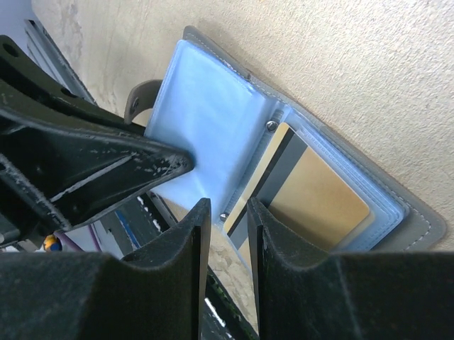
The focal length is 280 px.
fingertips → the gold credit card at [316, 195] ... 1.9 in
